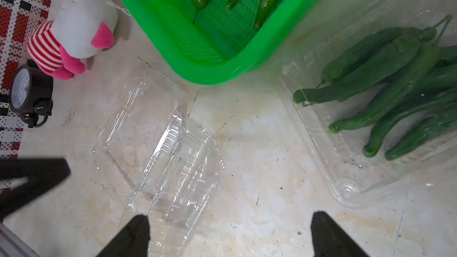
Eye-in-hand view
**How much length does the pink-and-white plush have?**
18.7 cm

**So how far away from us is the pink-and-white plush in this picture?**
38.2 cm

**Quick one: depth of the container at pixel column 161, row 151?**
34.1 cm

